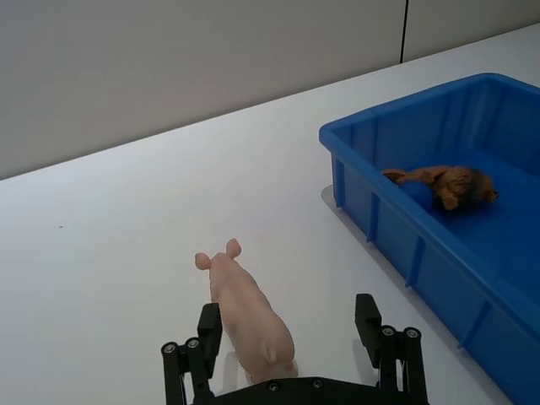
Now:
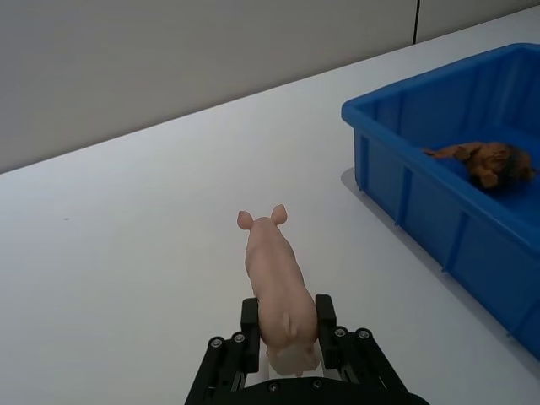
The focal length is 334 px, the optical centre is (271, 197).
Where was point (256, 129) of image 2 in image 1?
[245, 144]
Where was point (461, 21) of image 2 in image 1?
[446, 42]
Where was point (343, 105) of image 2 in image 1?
[321, 128]
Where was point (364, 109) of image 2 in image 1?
[339, 133]
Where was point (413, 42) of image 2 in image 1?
[400, 61]
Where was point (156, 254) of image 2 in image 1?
[144, 263]
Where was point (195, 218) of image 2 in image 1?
[182, 230]
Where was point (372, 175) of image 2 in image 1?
[347, 193]
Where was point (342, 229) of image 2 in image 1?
[318, 243]
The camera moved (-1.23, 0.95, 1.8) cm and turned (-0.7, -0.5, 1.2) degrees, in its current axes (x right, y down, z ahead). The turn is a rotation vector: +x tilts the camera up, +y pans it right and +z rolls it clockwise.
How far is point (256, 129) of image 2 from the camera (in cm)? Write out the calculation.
Same point in image 1: (245, 144)
Lens distortion: small
Without the rotation = (245, 144) rotated by (0.7, 0.5, -1.2) degrees = (247, 140)
Disparity in y = 140 − 129 = 11 px
Pixels from centre = 140 − 197 = -57 px
Depth = (focal length × move down − pixels from centre × move ahead) / disparity = (334 × 0.95 − (-57) × 1.8) / 11 = (317.3 − (-102.6)) / 11 = 419.9 / 11 = 38.2 cm
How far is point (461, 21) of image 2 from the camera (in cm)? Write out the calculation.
Same point in image 1: (446, 42)
Lens distortion: small
Without the rotation = (446, 42) rotated by (0.7, 0.5, -1.2) degrees = (447, 33)
Disparity in x = 447 − 461 = -14 px
Pixels from centre = 447 − 271 = 176 px
Depth = (focal length × move right − pixels from centre × move ahead) / disparity = (334 × (-1.23) − 176 × 1.8) / (-14) = (-410.82 − 316.8) / (-14) = -727.62 / (-14) = 52.0 cm
